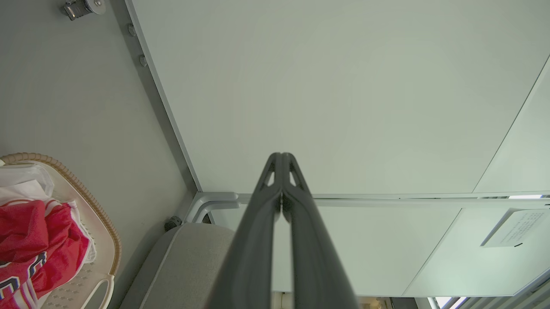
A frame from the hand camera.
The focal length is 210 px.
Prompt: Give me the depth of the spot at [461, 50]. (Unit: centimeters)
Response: It's roughly 51.1 cm from the lens.

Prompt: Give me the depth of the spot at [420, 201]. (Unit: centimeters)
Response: It's roughly 82.9 cm from the lens.

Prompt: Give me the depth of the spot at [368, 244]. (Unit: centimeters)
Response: It's roughly 102.3 cm from the lens.

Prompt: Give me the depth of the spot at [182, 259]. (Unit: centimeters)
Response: It's roughly 59.3 cm from the lens.

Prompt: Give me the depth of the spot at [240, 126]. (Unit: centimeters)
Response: It's roughly 71.4 cm from the lens.

